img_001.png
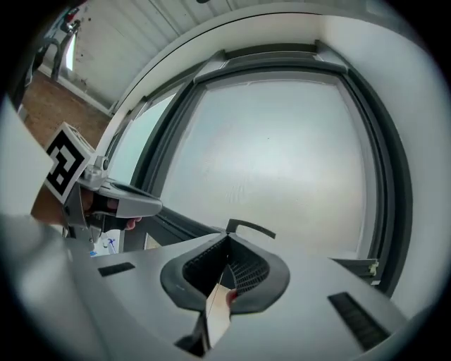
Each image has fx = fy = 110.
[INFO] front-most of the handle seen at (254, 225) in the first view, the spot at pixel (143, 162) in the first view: handle seen at (254, 225) in the first view
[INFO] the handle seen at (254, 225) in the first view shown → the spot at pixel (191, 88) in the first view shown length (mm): 775
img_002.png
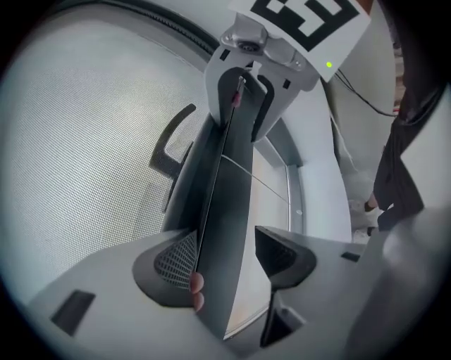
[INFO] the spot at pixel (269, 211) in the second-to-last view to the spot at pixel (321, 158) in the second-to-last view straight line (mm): 218
